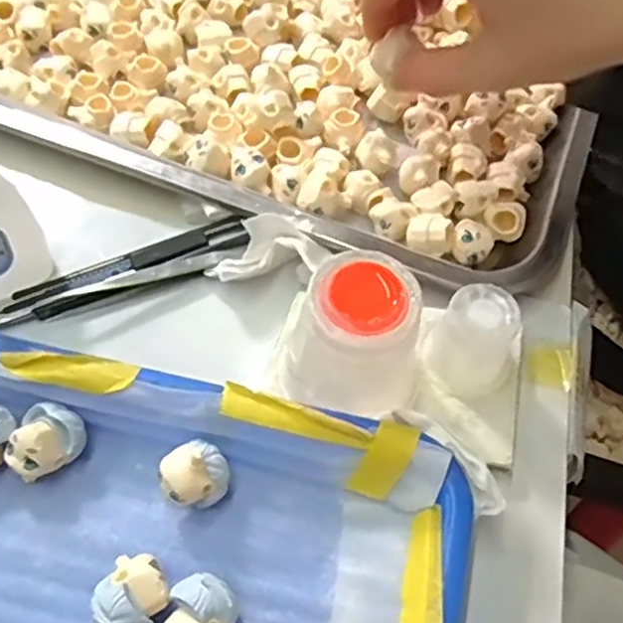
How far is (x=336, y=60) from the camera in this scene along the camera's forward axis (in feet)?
1.192

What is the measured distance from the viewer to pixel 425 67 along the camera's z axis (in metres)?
0.273

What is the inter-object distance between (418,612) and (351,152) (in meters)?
0.220

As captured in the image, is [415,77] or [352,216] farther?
[352,216]

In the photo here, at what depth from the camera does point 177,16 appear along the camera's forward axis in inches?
15.32

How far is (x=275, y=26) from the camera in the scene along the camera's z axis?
1.214ft

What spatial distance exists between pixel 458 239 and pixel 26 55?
254mm

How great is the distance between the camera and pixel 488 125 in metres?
0.352

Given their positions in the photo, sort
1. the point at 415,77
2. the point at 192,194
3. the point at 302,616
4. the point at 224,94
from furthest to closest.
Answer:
the point at 224,94, the point at 192,194, the point at 415,77, the point at 302,616

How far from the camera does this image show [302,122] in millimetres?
346

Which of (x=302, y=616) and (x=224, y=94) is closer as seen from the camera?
(x=302, y=616)

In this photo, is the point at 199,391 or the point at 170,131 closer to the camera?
the point at 199,391

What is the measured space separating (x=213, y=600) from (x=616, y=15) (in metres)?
0.239

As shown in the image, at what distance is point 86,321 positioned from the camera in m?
0.300

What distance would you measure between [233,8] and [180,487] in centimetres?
28.2

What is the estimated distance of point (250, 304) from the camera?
1.018 feet

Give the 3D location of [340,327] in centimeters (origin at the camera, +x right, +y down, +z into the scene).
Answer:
(1.0, 0.5, 22.6)

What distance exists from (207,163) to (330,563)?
0.192 metres

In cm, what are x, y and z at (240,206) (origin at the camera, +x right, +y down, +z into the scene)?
(-3.3, -4.9, 31.9)

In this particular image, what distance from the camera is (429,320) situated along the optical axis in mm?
297

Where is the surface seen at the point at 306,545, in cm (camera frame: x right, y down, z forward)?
(-0.2, 8.8, 25.3)

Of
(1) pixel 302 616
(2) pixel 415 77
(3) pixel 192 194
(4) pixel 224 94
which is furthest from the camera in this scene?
(4) pixel 224 94

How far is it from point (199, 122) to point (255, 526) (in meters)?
0.205
